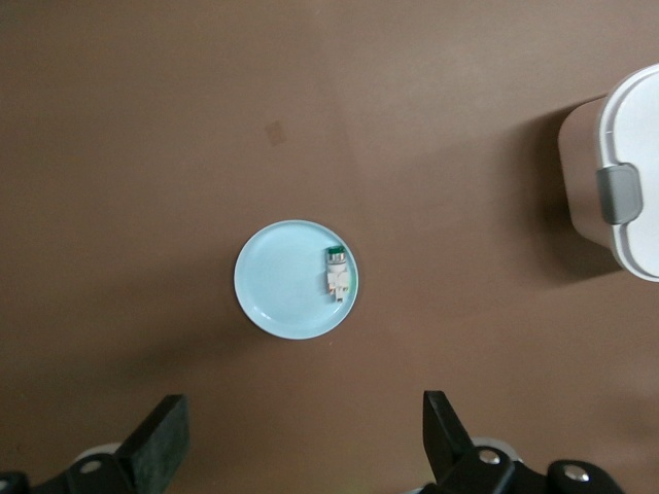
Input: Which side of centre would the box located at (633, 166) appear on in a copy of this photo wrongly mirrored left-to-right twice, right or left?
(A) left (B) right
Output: B
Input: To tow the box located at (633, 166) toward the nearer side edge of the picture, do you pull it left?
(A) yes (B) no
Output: B
